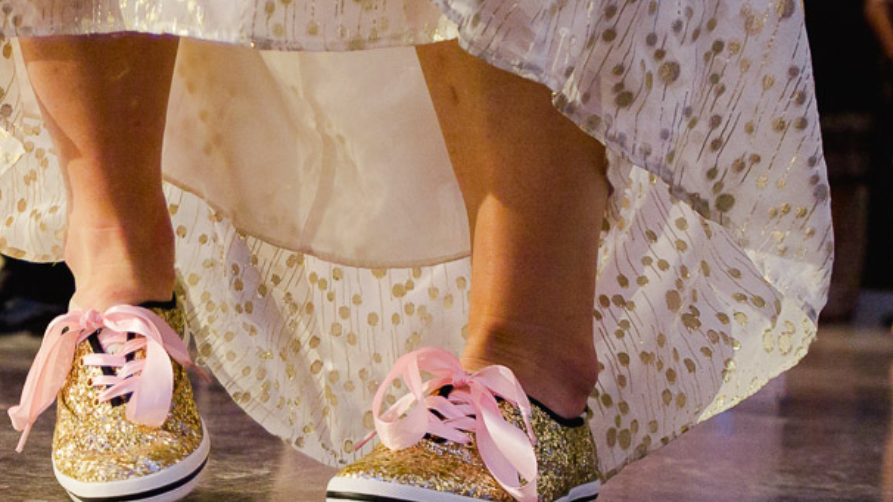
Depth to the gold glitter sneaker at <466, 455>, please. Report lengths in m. Approx. 1.69 metres.
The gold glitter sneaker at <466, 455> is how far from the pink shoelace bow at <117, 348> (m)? Approx. 0.31 metres.
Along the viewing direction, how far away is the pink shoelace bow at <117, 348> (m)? Approx. 1.77 metres.
